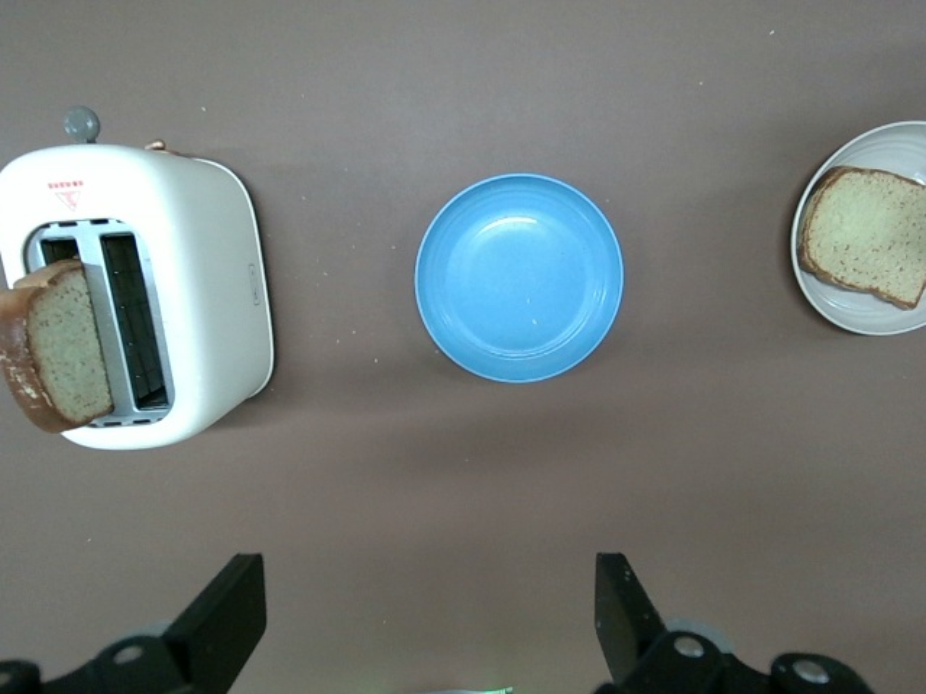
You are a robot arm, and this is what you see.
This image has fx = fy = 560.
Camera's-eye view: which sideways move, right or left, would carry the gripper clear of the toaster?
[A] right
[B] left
[A] right
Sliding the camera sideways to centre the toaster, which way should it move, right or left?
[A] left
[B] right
[A] left
